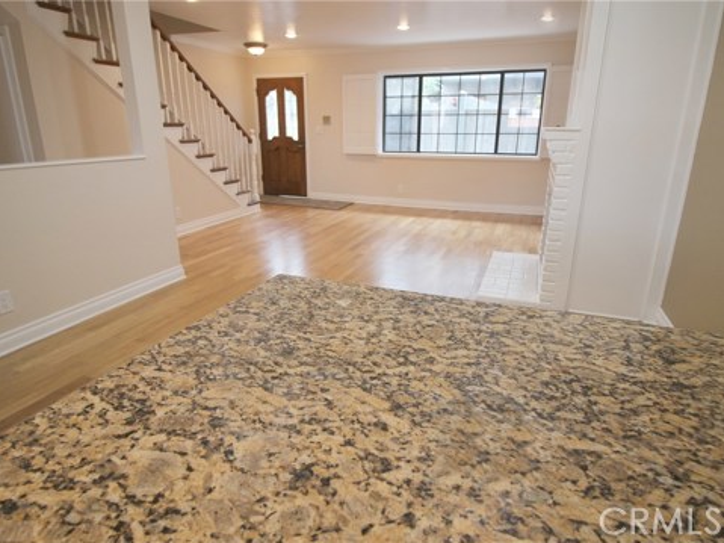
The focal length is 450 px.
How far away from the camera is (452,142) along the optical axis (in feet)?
22.9

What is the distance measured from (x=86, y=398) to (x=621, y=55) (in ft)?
10.0

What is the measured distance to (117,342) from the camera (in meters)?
2.80

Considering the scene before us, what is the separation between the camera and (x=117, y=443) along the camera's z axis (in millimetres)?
561

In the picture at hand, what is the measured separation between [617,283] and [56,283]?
3648mm

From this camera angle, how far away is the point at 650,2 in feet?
8.06

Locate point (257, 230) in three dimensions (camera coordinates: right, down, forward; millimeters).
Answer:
(-1320, -516, 5666)

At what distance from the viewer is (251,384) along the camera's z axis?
2.26 feet

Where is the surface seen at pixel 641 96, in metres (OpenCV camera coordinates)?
(1.63, -1.02, 2.61)

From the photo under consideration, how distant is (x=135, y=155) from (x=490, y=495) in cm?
354

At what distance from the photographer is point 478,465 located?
0.52 m

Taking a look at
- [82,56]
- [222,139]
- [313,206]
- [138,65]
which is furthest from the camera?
[313,206]

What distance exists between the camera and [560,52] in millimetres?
5880

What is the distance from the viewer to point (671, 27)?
2.47m

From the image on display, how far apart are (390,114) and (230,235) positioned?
3.46 metres

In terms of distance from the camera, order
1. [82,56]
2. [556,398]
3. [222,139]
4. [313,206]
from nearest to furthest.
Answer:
[556,398]
[82,56]
[222,139]
[313,206]

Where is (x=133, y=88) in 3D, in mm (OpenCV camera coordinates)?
(-1620, -1297, 3177)

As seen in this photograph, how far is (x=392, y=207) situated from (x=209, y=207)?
2.87 m

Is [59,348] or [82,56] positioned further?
[82,56]

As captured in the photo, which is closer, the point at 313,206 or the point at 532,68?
the point at 532,68

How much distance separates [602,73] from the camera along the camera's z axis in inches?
104

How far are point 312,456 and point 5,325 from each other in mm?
2897

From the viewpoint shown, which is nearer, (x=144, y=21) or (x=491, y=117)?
(x=144, y=21)
